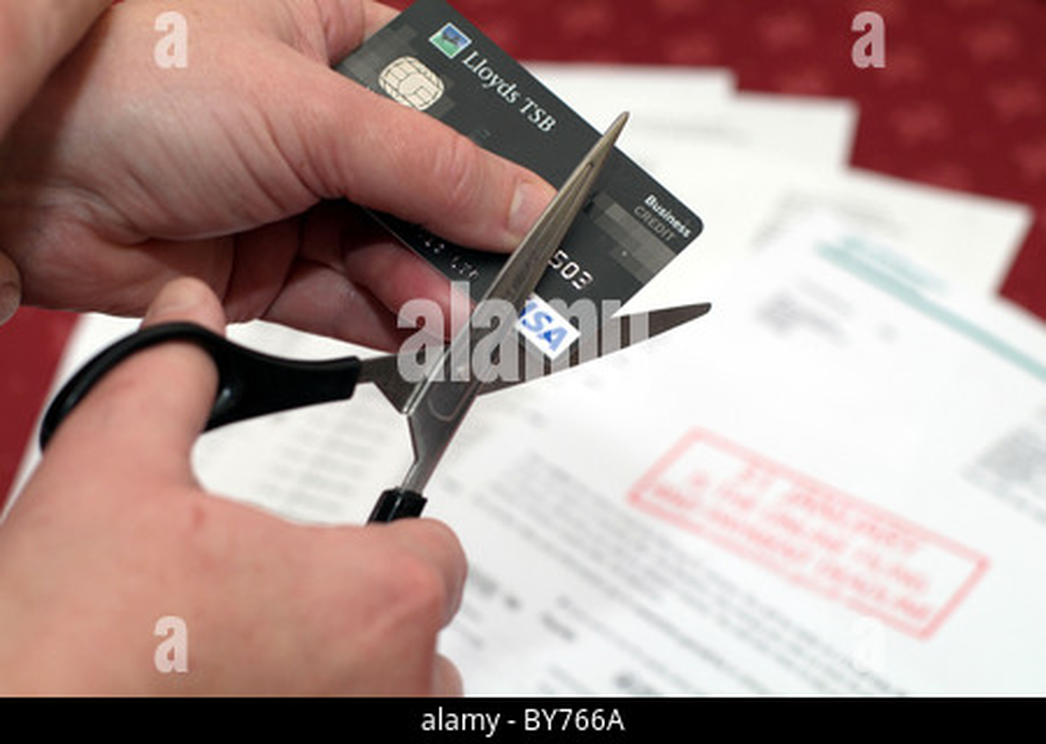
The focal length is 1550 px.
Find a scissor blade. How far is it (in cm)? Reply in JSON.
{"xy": [600, 345], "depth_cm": 39.3}
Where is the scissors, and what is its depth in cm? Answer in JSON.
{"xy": [412, 398], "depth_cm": 37.7}
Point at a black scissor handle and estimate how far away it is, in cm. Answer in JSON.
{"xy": [235, 377], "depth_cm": 34.7}
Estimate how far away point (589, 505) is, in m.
0.492
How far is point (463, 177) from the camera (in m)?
0.388
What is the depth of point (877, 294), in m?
0.547
